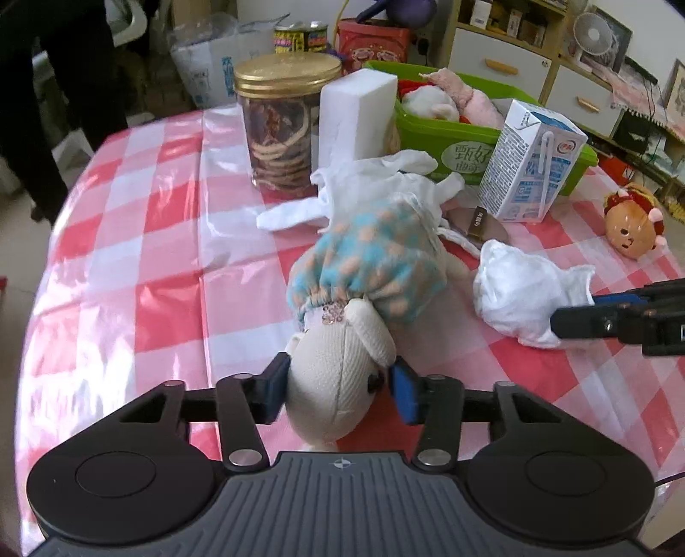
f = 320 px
(1) Of the blue dotted dress at (355, 291) and the white foam block at (357, 115), which is a longer way from the camera?
Solution: The white foam block
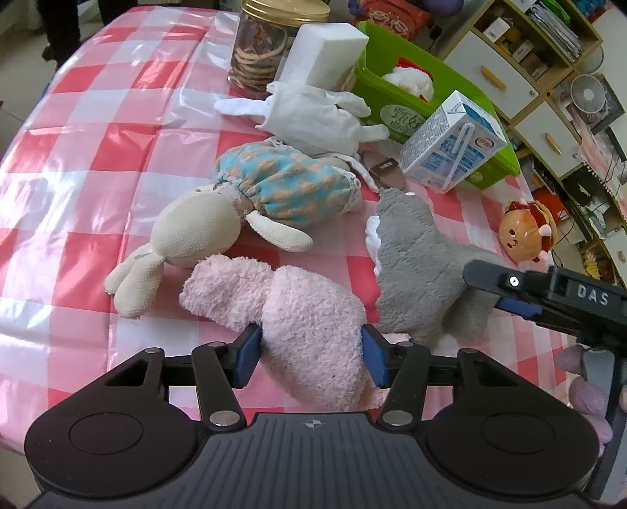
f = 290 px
(2) Of the checked tablecloth at (98, 156) and the pink plush at (297, 313), which is a longer way from the camera?
Solution: The checked tablecloth
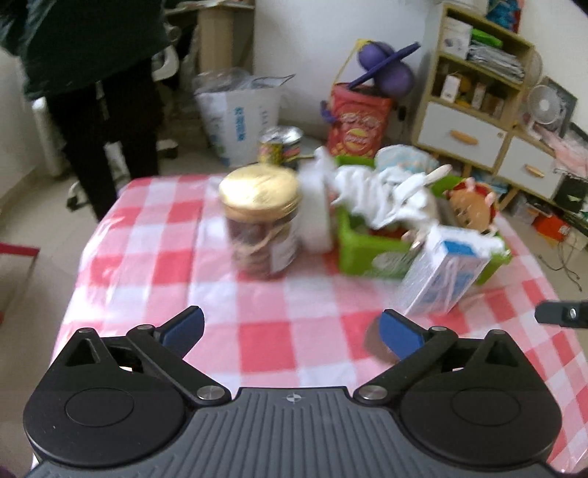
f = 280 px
(3) Of point (470, 398) and point (359, 163), which is a longer way from the camera?
Solution: Point (359, 163)
